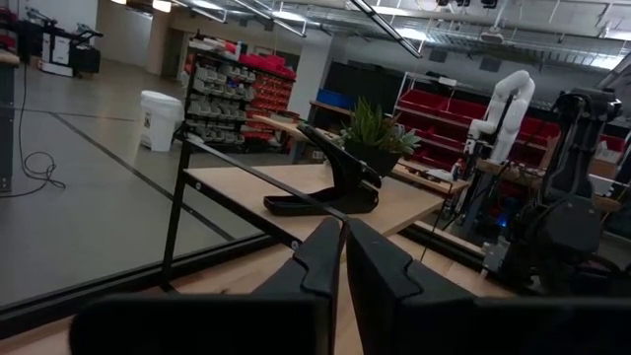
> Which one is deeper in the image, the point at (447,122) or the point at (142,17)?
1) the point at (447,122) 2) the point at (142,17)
2
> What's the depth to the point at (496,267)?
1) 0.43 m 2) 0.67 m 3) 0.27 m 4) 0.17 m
2
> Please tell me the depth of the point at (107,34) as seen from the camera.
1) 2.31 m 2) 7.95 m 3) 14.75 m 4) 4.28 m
4
